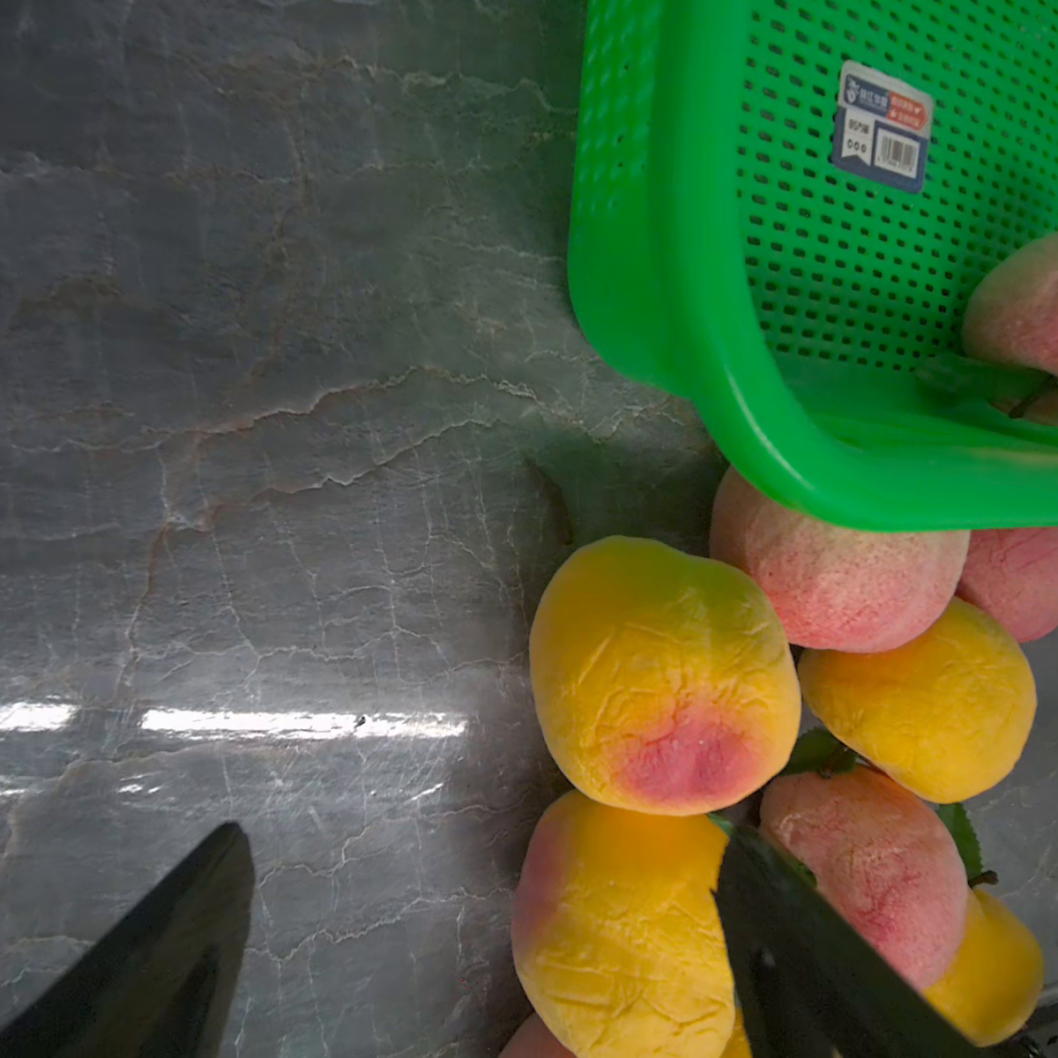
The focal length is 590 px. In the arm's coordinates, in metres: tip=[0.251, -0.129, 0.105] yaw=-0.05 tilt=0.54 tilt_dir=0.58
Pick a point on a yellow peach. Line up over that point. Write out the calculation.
Yellow peach: at (619, 916)
Spot straight below the gripper: (337, 652)
Error right in the picture ≈ 0.063 m
Error up in the picture ≈ -0.066 m
Picture right, in the arm's axes = (cos(yaw), sin(yaw)) = (cos(-0.05), sin(-0.05)) = (0.999, -0.050)
Picture up, in the arm's axes = (-sin(yaw), cos(yaw)) = (0.050, 0.999)
Move = error right × picture right + error up × picture up = 0.063 × (0.999, -0.050) + (-0.066) × (0.050, 0.999) = (0.060, -0.069) m
New position = tip + move = (0.251, -0.129) + (0.060, -0.069) = (0.311, -0.198) m
Length of the move = √(0.060² + (-0.069)²) = 0.091 m
Lined up already (within 0.02 m)? 0.091 ≥ 0.02, so no
